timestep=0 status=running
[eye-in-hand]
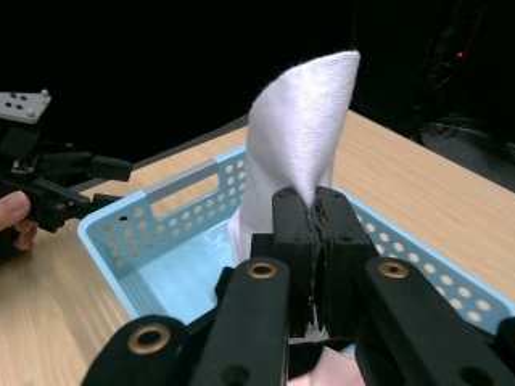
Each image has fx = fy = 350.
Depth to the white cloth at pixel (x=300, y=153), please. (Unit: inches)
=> 4.3 inches or so.
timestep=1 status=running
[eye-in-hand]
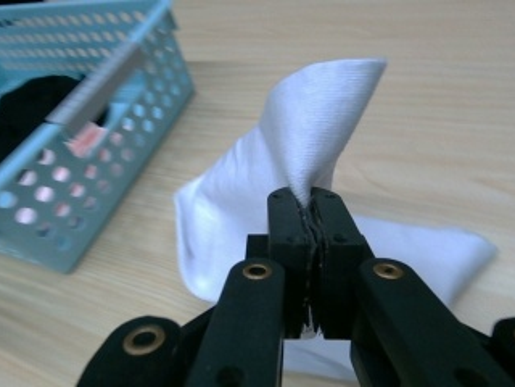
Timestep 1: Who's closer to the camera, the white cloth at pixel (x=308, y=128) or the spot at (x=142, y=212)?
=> The white cloth at pixel (x=308, y=128) sits closer.
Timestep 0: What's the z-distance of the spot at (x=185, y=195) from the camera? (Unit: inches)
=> Around 17.9 inches.
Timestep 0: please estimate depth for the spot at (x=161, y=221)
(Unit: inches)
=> Its depth is about 13.8 inches.
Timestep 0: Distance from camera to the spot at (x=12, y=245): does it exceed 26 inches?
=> No
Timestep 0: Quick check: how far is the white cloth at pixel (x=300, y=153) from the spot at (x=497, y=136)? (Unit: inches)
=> roughly 67.5 inches
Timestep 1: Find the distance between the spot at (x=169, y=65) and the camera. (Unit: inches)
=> Its depth is about 11.2 inches.
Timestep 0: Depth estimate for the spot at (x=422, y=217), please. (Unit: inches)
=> Roughly 16.6 inches.
